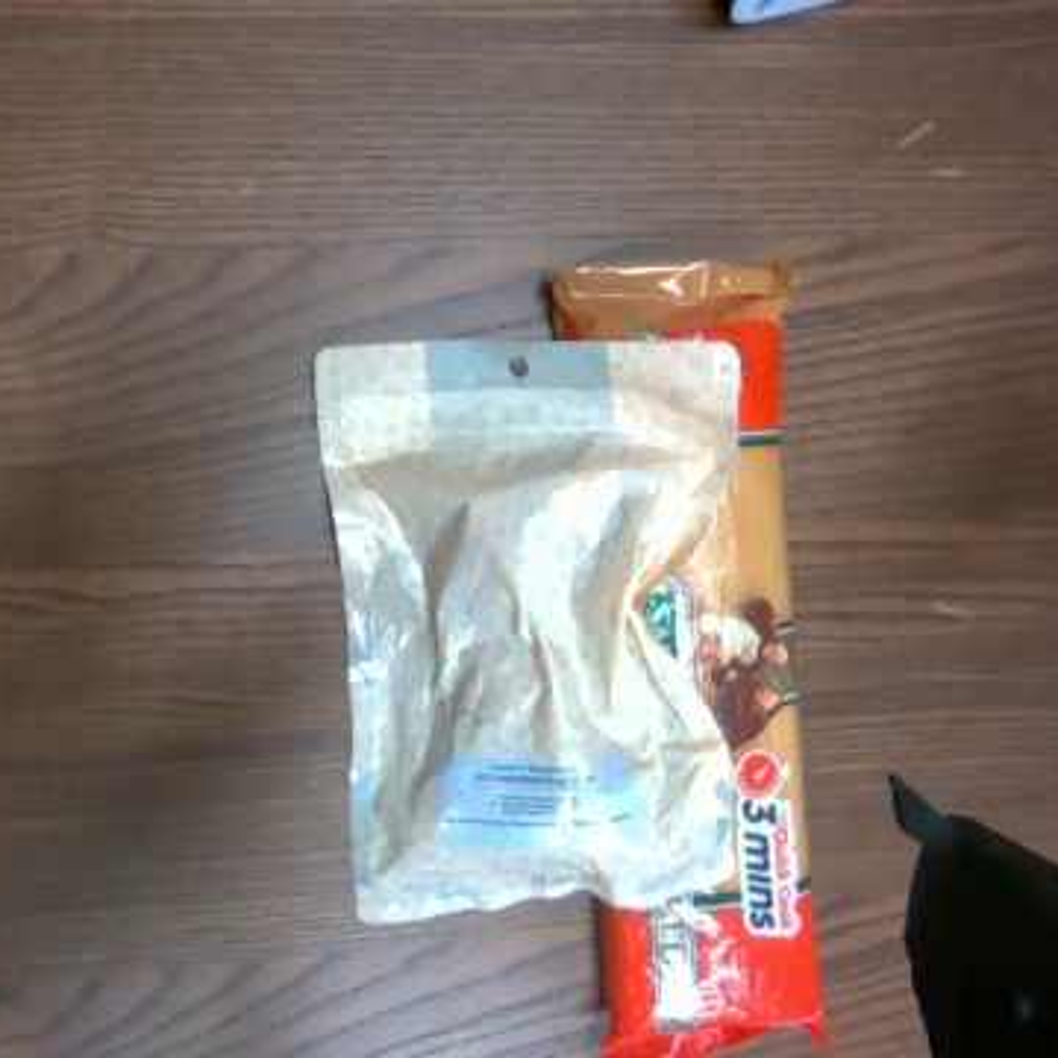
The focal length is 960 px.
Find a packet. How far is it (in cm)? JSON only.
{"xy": [527, 456], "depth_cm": 37.5}
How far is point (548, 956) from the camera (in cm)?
40.1
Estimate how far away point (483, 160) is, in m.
0.387
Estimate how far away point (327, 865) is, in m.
0.388
